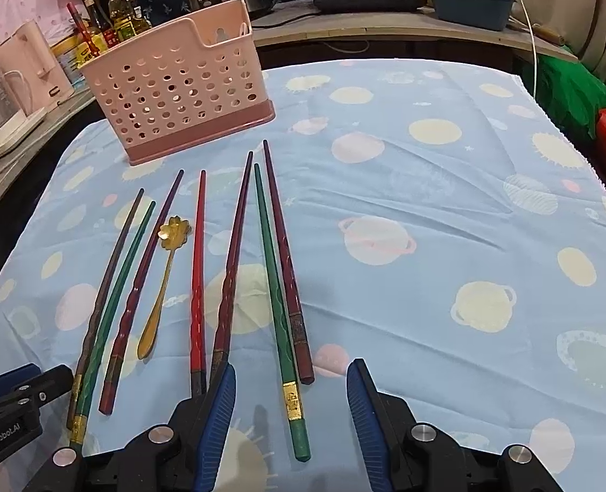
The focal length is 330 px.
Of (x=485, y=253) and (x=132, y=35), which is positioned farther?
(x=132, y=35)

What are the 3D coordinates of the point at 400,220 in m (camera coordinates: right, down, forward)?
(0.067, -0.018, 0.223)

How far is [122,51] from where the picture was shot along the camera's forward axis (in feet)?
0.858

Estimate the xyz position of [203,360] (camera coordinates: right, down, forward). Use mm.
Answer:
(-57, 64, 176)

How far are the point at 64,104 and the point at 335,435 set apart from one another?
32.30 inches

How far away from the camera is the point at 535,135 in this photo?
0.918 ft

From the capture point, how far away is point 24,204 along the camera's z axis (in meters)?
0.541

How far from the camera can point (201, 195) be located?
280 millimetres

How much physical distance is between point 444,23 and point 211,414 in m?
0.814

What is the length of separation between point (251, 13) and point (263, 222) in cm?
87.8

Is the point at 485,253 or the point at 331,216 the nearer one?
the point at 485,253

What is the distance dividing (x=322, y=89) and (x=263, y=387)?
1.192 feet

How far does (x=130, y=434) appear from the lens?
152 mm

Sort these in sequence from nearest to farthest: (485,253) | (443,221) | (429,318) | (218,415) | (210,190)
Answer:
1. (218,415)
2. (429,318)
3. (485,253)
4. (443,221)
5. (210,190)

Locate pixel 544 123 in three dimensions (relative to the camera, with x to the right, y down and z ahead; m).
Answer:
(0.282, -0.154, 0.298)

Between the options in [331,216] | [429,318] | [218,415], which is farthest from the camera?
[331,216]

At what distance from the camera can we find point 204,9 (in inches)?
11.64

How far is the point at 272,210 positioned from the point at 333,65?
1.091ft

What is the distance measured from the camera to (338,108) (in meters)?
0.351

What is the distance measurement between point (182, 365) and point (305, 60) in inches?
27.75

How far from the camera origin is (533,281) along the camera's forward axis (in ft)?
0.570

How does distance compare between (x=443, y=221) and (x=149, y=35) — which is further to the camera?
(x=149, y=35)

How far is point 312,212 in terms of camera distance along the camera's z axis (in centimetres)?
24.3
